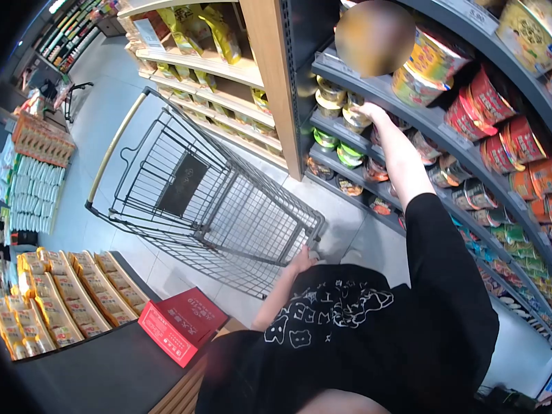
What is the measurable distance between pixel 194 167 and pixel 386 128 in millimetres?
731

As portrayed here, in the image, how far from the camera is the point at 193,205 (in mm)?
915

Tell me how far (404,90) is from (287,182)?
106.9 cm

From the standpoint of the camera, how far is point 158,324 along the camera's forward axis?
0.813 meters

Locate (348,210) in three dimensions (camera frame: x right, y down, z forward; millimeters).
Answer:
(470, 25, 1325)

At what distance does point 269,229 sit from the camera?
3.123 feet

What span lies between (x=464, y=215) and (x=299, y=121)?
75.9 centimetres

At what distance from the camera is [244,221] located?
0.981m

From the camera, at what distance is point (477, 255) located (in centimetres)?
78.9

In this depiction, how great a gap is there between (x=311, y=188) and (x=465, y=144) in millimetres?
1070

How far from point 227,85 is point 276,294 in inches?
33.23

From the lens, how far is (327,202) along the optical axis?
1.370 meters

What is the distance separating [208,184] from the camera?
94.1cm

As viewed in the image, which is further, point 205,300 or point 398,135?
point 205,300

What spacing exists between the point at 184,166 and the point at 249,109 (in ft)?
1.114

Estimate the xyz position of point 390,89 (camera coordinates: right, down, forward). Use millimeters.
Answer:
(273, -291, 405)

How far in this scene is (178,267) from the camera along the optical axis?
1375 millimetres

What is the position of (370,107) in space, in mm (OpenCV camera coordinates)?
(237, -257, 462)

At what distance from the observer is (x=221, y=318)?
1.225 meters
